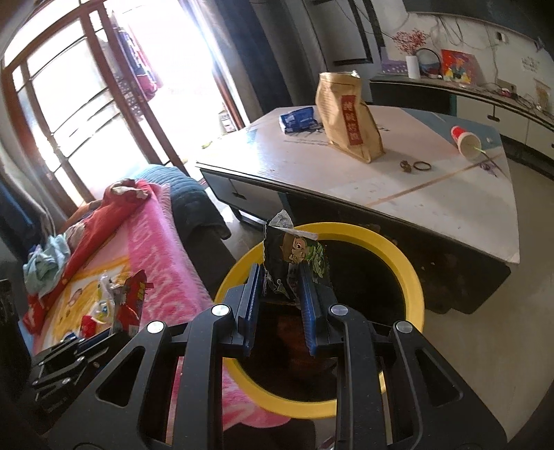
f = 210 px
Of the spot at pixel 224,349 and the spot at pixel 184,101, the more remote from the camera is the spot at pixel 184,101.
How much farther the spot at pixel 239,124 is than the spot at pixel 425,294 from the camera: 1.44 m.
From the camera's viewpoint, the farther of the spot at pixel 286,109 and the spot at pixel 280,258 is the spot at pixel 286,109.
The depth at the spot at pixel 197,138 is 2.56 m.
The estimated distance from the spot at pixel 239,124 to the spot at pixel 280,258 is 2.07 m.
